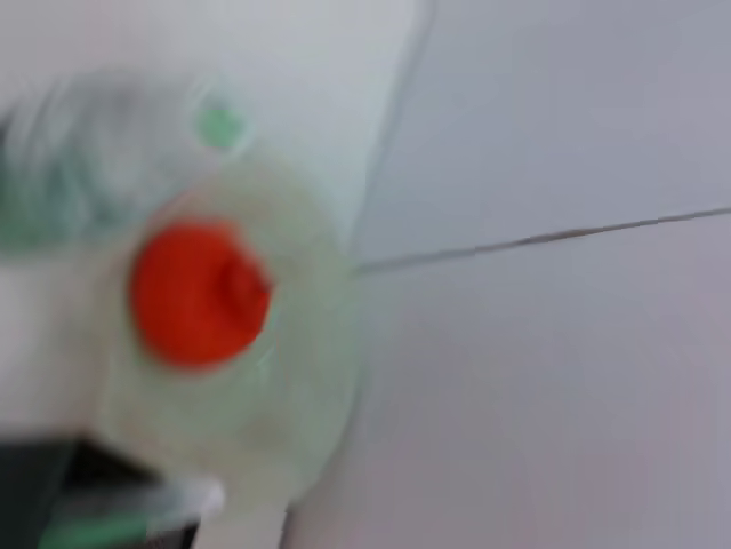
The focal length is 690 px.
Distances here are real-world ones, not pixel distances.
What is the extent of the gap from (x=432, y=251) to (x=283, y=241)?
0.127 meters

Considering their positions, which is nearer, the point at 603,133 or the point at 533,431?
the point at 533,431

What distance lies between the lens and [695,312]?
39.9 centimetres

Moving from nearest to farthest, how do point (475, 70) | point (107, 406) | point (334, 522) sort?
point (107, 406) → point (334, 522) → point (475, 70)

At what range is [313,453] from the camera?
1.505ft

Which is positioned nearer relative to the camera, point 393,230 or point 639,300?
point 639,300

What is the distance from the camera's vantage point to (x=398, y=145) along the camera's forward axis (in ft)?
2.110

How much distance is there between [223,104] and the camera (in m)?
0.249

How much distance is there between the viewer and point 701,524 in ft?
1.122

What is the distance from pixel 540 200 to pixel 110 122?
0.334 m

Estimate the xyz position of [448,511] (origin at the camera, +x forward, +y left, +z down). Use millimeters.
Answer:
(425, -46, 144)

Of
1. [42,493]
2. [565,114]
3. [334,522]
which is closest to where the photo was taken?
[42,493]

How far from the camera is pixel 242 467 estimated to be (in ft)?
1.458

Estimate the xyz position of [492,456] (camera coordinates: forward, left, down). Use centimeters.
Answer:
(42.5, -7.3, 11.1)

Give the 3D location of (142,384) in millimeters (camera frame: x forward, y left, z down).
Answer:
(414, 137, 65)

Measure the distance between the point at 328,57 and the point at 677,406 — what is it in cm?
39.8

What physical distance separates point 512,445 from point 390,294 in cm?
17.0

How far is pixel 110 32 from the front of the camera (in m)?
0.423

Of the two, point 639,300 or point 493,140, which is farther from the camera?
point 493,140

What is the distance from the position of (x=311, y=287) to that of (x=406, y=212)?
5.25 inches

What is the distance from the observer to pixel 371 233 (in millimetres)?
599

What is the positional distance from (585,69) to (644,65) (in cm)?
4.8

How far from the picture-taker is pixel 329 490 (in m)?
0.488
